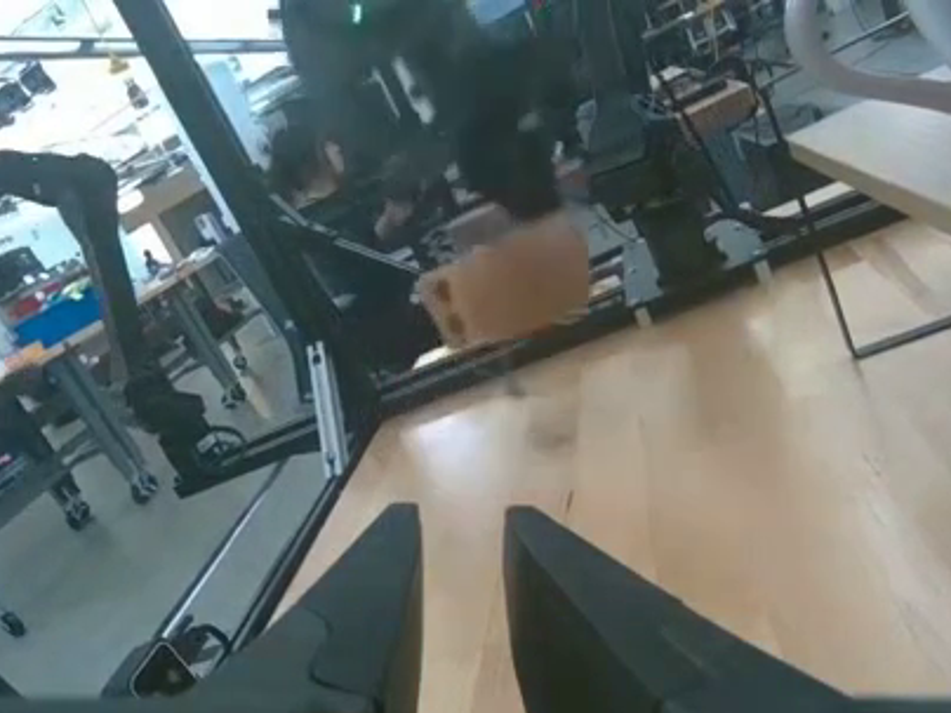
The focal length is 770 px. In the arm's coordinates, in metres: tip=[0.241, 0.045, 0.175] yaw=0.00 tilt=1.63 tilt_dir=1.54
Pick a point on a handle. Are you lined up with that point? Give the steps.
Handle: pixel (935, 95)
Spot straight below the gripper: below the image
Gap right in the image ≈ 0.184 m
Gap up in the image ≈ 0.170 m
Image right, in the arm's axes = (cos(yaw), sin(yaw)) = (cos(0.00), sin(0.00)) = (1.000, 0.000)
Image up, in the arm's axes = (-sin(yaw), cos(yaw)) = (0.000, 1.000)
Move = gap right × image right + gap up × image up = 0.184 × (1.000, 0.000) + 0.170 × (0.000, 1.000) = (0.184, 0.170) m
Target = tip + move = (0.241, 0.045) + (0.184, 0.170) = (0.425, 0.215) m
Distance to move = √(0.184² + 0.170²) = 0.251 m
Lined up (within 0.02 m)? 0.251 ≥ 0.02, so no
